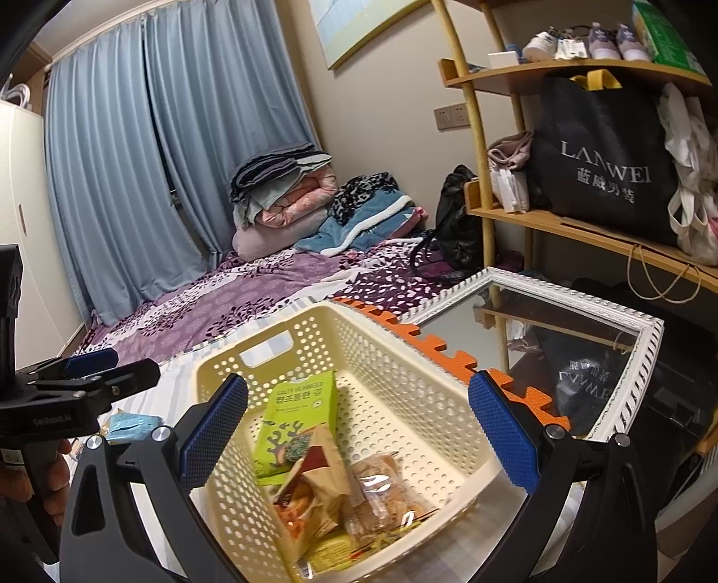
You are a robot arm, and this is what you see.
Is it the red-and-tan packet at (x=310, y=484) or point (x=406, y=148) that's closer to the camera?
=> red-and-tan packet at (x=310, y=484)
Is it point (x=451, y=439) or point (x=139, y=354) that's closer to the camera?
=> point (x=451, y=439)
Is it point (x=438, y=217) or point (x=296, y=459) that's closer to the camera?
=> point (x=296, y=459)
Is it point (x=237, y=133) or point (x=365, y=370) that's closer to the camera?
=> point (x=365, y=370)
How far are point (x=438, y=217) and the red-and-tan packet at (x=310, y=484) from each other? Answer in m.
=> 0.875
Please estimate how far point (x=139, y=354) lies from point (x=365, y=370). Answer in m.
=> 0.971
